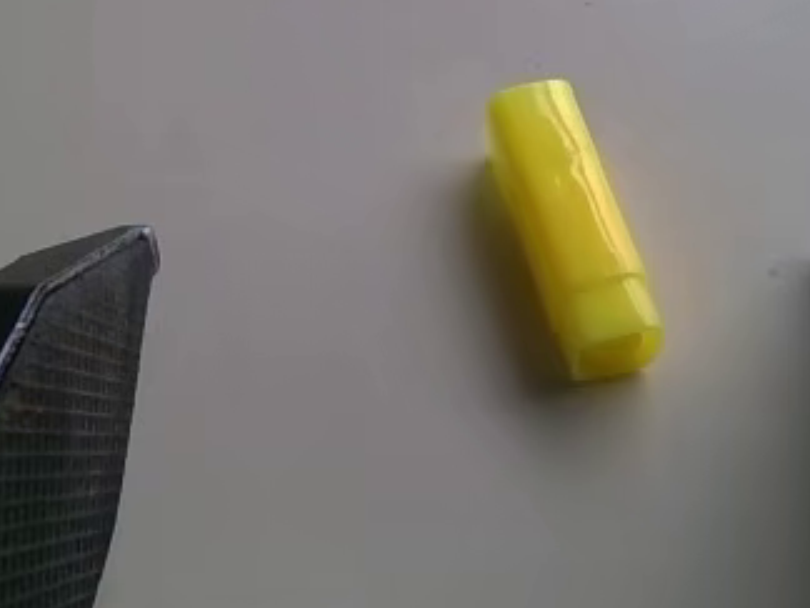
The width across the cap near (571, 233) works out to 1.1 centimeters.
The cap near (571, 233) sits 9.6 centimeters from the camera.
